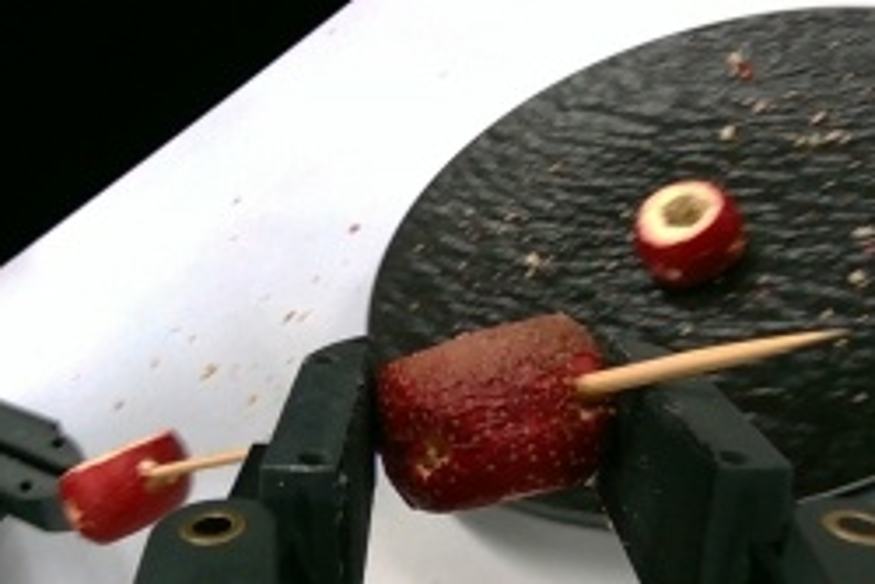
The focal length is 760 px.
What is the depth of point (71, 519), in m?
0.16
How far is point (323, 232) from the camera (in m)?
0.36
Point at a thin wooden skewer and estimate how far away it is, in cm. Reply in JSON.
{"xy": [673, 368], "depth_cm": 8.9}
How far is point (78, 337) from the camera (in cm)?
40.4
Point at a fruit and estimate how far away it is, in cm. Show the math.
Position in the image: (691, 222)
Opposite edges: (643, 254), (737, 207)
Size in pixels = sqrt((737 - 643)^2 + (254 - 207)^2) = 105 px
Real size: about 2.8 cm
Depth = focal length * real size / size in pixels = 760 * 2.8 / 105 = 20.3 cm
